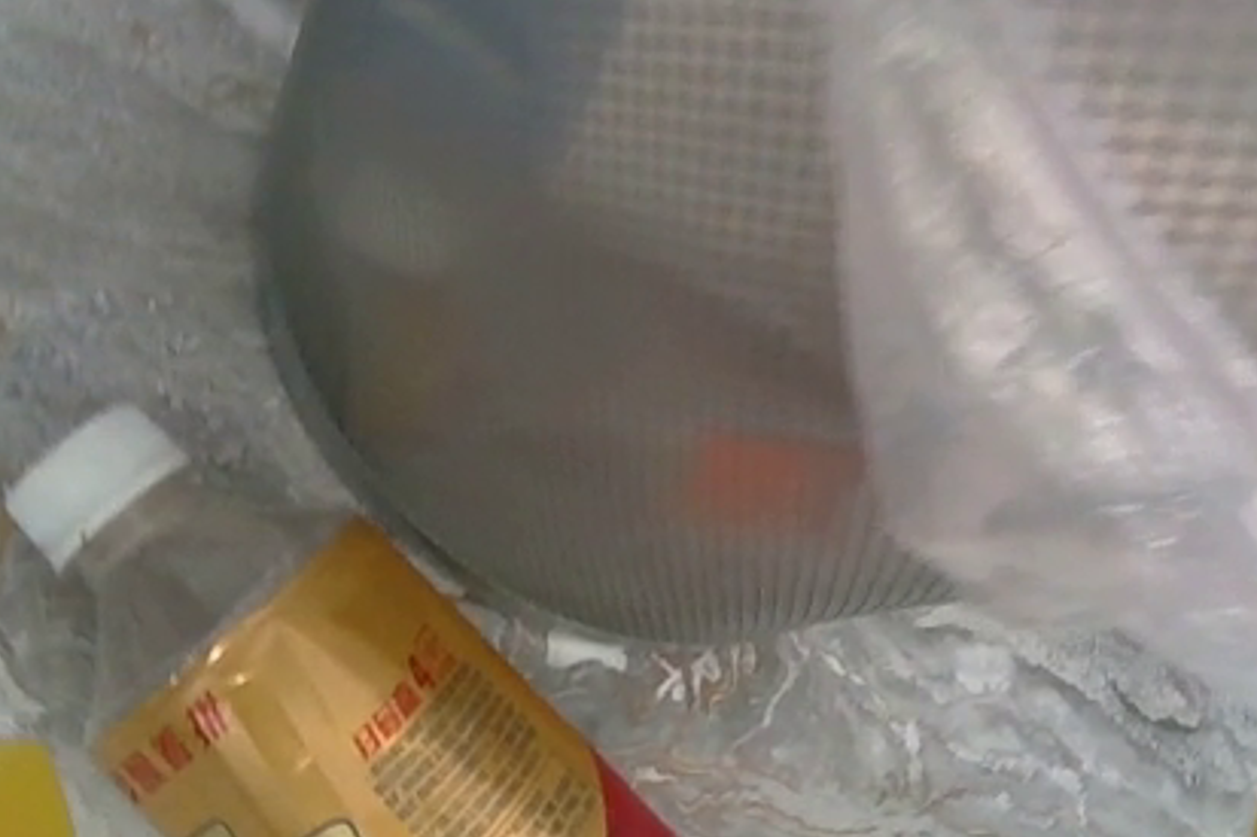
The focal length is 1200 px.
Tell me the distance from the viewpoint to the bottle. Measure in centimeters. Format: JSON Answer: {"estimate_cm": 19.9}
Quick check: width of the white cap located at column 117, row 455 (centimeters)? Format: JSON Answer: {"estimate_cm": 1.6}
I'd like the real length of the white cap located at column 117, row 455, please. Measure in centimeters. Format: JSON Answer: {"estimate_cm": 2.8}
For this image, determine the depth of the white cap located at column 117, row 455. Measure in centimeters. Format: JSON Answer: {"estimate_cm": 21.4}
